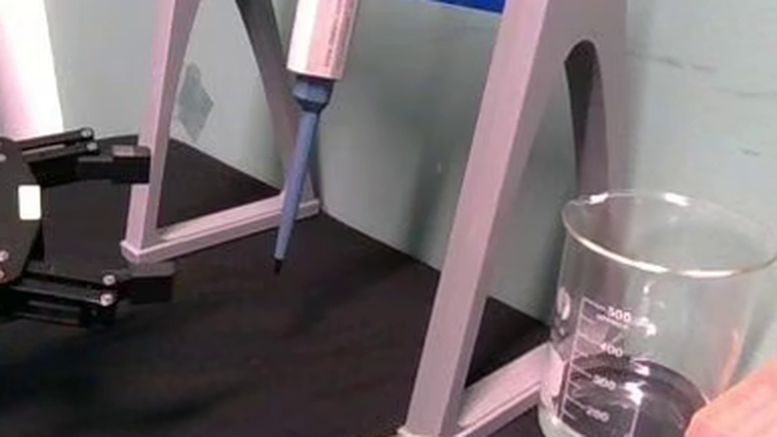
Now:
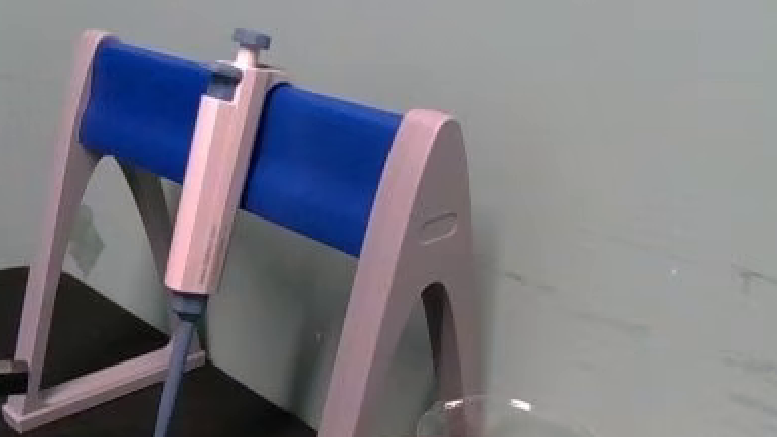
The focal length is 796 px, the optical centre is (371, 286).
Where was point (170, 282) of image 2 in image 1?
[292, 68]
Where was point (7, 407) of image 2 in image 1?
[126, 241]
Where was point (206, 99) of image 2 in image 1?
out of view
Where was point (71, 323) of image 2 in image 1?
[183, 180]
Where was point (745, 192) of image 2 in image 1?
out of view
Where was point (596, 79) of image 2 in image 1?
out of view
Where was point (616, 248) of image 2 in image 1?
out of view
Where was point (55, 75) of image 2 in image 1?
out of view
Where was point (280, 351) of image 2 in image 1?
[398, 189]
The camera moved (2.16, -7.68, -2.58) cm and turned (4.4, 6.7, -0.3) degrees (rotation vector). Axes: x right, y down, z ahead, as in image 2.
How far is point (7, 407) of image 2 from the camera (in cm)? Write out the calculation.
Match in image 1: (126, 241)
Lens distortion: small
Corrected for the turn = (126, 241) rotated by (-4.4, -6.7, 0.3) degrees = (20, 300)
Disparity in y = 300 − 407 = -107 px
Pixels from centre = 300 − 286 = 14 px
Depth = (focal length × move down − pixels from centre × move ahead) / disparity = (796 × (-7.68) − 14 × (-2.58)) / (-107) = (-6113.28 − (-36.12)) / (-107) = -6077.16 / (-107) = 56.8 cm
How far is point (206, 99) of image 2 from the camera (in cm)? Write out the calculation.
Match in image 1: out of view, so can't triangulate
Estimated depth ≈ 39.2 cm
